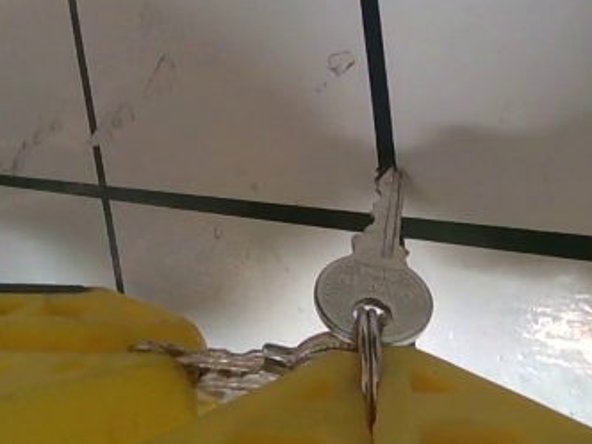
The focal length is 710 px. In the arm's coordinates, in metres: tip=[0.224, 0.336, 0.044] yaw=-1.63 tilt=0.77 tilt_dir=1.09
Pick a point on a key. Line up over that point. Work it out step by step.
Key: at (373, 275)
Going straight down, the gripper lands at: (494, 313)
Error right in the image ≈ -0.006 m
Error up in the image ≈ 0.012 m
Image right, in the arm's axes = (cos(yaw), sin(yaw)) = (cos(-1.63), sin(-1.63)) = (-0.059, -0.998)
Image up, in the arm's axes = (-sin(yaw), cos(yaw)) = (0.998, -0.059)
Move = error right × image right + error up × image up = -0.006 × (-0.059, -0.998) + 0.012 × (0.998, -0.059) = (0.012, 0.005) m
Goal = tip + move = (0.224, 0.336) + (0.012, 0.005) = (0.236, 0.341) m
Length of the move = √(0.012² + 0.005²) = 0.013 m
Already lined up (within 0.02 m)? 0.013 < 0.02, so yes
